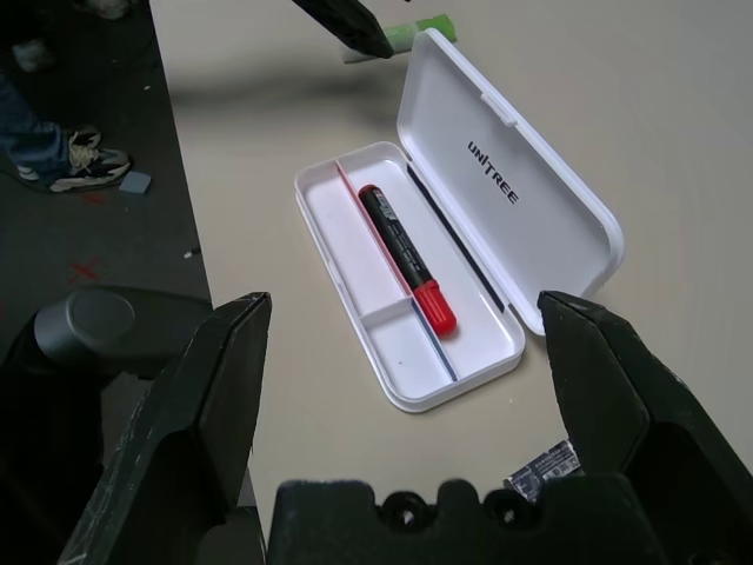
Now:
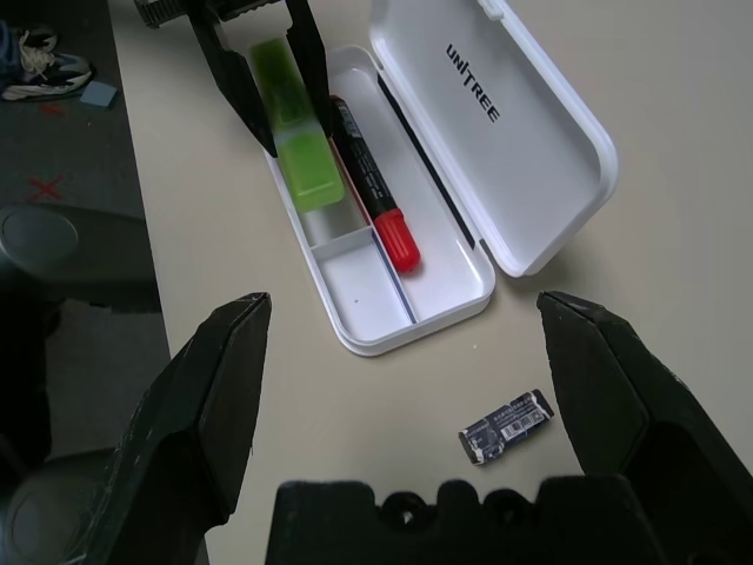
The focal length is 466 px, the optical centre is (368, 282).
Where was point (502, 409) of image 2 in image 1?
[542, 456]
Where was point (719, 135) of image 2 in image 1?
[712, 204]
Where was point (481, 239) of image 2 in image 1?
[510, 304]
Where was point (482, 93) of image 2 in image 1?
[502, 180]
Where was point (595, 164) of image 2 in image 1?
[604, 237]
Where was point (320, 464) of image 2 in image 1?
hidden
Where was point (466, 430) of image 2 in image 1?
[511, 477]
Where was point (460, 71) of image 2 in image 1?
[481, 162]
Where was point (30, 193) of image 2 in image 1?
[69, 275]
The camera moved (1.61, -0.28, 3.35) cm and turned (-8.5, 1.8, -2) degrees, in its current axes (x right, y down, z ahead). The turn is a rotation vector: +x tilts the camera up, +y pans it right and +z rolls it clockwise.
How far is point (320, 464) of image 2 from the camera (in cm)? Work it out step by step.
Same point in image 1: hidden, so can't triangulate
Estimated depth: about 21.5 cm
